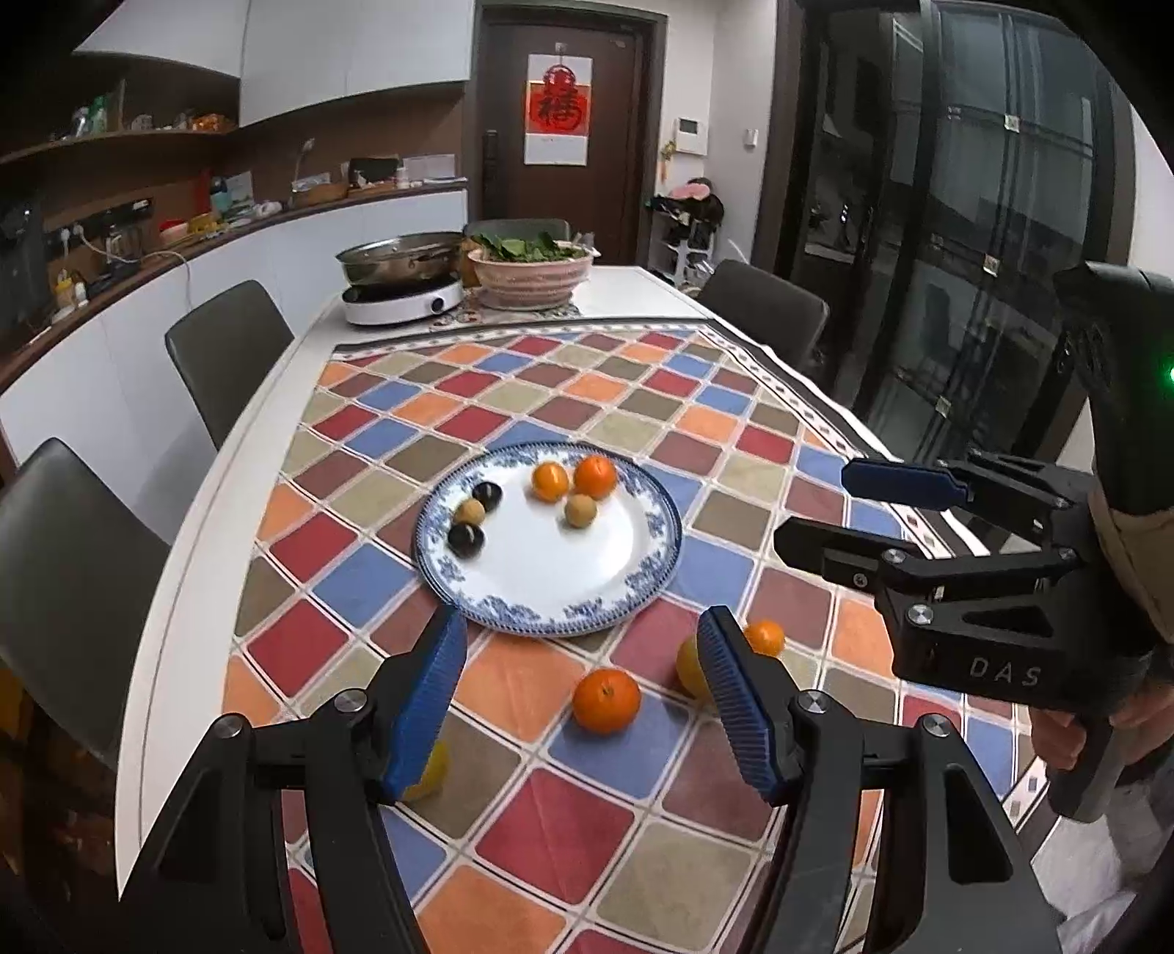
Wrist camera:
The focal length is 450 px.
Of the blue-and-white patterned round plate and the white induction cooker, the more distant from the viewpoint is the white induction cooker.
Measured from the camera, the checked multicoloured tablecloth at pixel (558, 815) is 20.7 centimetres away.
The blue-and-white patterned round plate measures 21.4 centimetres across.
